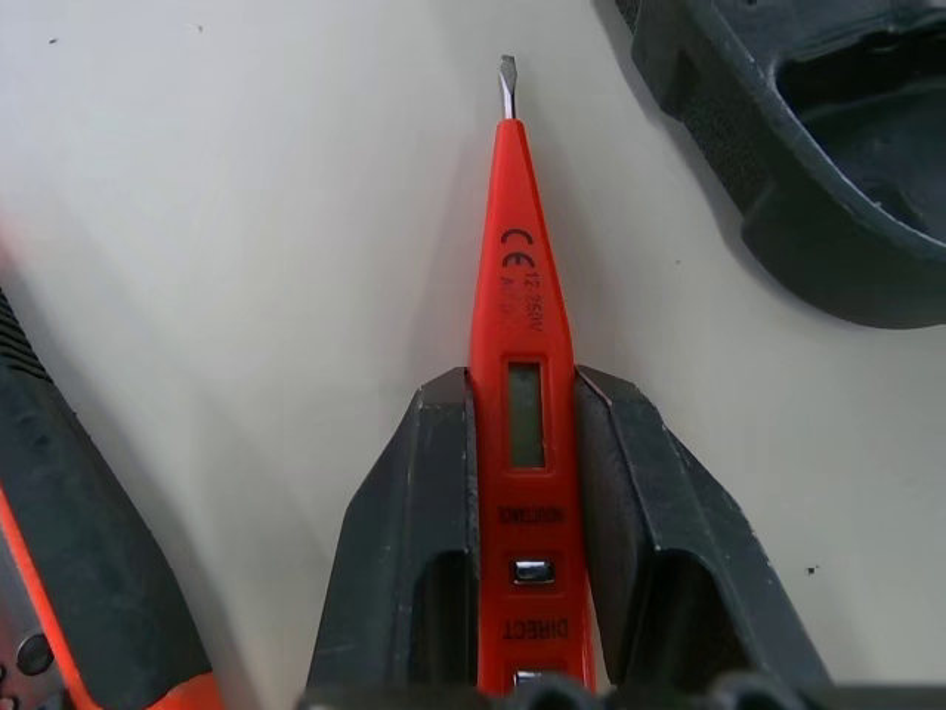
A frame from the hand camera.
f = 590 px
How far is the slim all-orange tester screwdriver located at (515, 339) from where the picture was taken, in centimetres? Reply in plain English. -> In this image, the depth of the slim all-orange tester screwdriver located at (515, 339) is roughly 9 cm.
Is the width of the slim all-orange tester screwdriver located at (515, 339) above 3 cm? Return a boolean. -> False
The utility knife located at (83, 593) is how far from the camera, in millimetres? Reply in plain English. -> The utility knife located at (83, 593) lies at roughly 78 mm from the camera.
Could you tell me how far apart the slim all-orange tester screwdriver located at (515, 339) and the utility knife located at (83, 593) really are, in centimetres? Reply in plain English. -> The real-world distance between the slim all-orange tester screwdriver located at (515, 339) and the utility knife located at (83, 593) is approximately 7 cm.
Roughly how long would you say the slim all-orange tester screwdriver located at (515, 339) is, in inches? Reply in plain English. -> At full length, the slim all-orange tester screwdriver located at (515, 339) measures close to 3 in.
